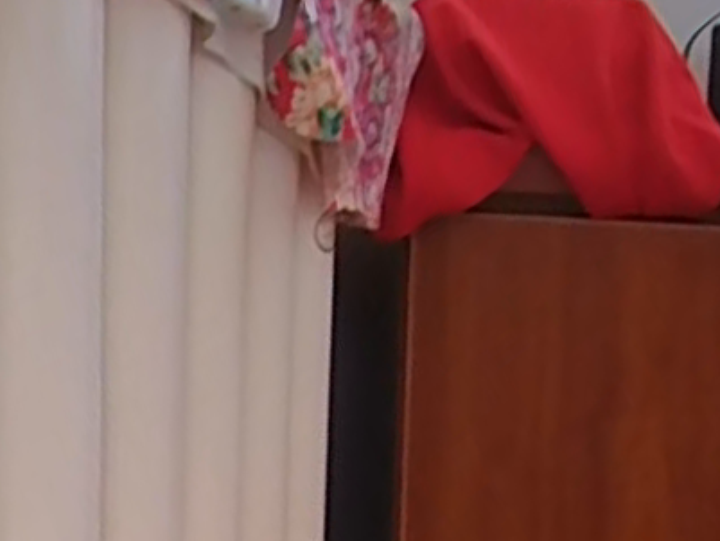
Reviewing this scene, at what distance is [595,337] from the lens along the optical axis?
0.813 m

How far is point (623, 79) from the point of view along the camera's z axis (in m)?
0.765

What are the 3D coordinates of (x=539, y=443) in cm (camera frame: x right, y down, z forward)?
(12.8, 12.3, 82.9)

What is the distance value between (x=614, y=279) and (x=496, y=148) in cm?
12.4

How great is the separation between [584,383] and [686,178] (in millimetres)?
167

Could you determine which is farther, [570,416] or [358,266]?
[358,266]

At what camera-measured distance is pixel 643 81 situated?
0.765m

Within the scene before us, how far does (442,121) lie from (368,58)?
165mm

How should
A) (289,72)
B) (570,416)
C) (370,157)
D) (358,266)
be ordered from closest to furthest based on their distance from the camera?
(289,72) → (370,157) → (570,416) → (358,266)

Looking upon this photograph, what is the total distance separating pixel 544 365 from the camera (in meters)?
0.820

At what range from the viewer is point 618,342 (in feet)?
2.653

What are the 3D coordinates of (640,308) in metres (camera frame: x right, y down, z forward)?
(0.193, 0.026, 0.800)

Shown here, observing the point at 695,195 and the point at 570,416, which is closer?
the point at 695,195

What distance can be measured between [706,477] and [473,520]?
0.169 metres

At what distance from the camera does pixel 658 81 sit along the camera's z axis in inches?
30.34

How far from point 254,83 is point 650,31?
421 mm

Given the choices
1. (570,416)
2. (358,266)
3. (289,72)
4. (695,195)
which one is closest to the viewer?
(289,72)

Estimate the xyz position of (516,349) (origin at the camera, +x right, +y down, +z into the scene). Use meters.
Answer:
(0.110, 0.056, 0.822)

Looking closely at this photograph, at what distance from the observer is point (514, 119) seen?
771 mm

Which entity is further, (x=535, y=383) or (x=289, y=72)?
(x=535, y=383)

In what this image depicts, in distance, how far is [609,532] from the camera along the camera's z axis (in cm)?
82.9

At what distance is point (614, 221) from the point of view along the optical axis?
2.586ft

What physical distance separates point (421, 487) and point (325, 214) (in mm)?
318
